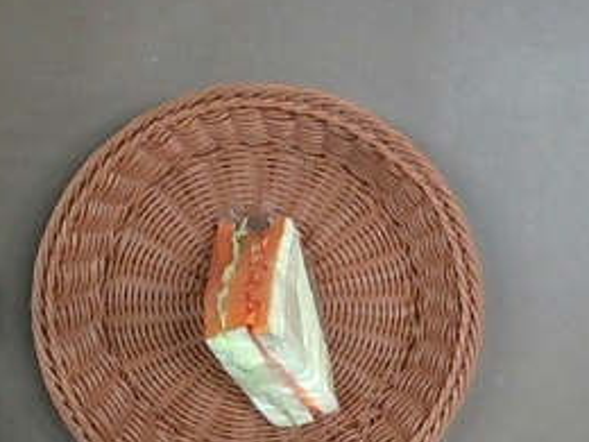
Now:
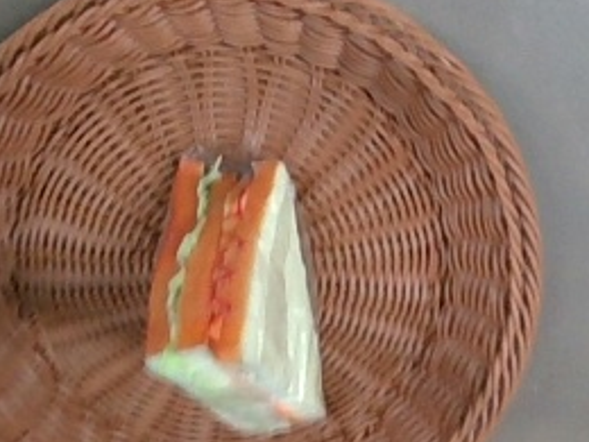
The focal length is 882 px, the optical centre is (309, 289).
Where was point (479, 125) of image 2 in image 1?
[422, 177]
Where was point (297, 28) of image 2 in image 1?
[292, 126]
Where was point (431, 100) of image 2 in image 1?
[388, 164]
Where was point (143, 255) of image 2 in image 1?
[196, 296]
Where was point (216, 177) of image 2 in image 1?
[244, 233]
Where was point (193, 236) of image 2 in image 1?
[231, 268]
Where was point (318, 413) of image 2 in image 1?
[332, 406]
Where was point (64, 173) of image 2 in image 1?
[137, 242]
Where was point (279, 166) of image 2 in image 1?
[288, 219]
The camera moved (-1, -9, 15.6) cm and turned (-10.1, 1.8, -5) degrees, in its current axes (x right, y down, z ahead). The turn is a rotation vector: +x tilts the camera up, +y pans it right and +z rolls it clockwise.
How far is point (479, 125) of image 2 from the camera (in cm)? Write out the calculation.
Match in image 1: (422, 177)
Lens distortion: small
With the camera's turn undone = (422, 177) rotated by (10.1, -1.8, 5) degrees = (414, 24)
Shift in y = 24 − 125 = -101 px
Pixels from centre = 24 − 289 = -265 px
Depth = (focal length × move down − pixels from centre × move ahead) ÷ shift = (882 × (-9) − (-265) × 15.6) ÷ (-101) = (-7938 − (-4134)) ÷ (-101) = -3804 ÷ (-101) = 37.7 cm
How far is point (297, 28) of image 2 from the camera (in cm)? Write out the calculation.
Match in image 1: (292, 126)
Lens distortion: small
With the camera's turn undone = (292, 126) rotated by (10.1, -1.8, 5) degrees = (285, -44)
Shift in y = -44 − 28 = -72 px
Pixels from centre = -44 − 289 = -333 px
Depth = (focal length × move down − pixels from centre × move ahead) ÷ shift = (882 × (-9) − (-333) × 15.6) ÷ (-72) = (-7938 − (-5194.8)) ÷ (-72) = -2743.2 ÷ (-72) = 38.1 cm
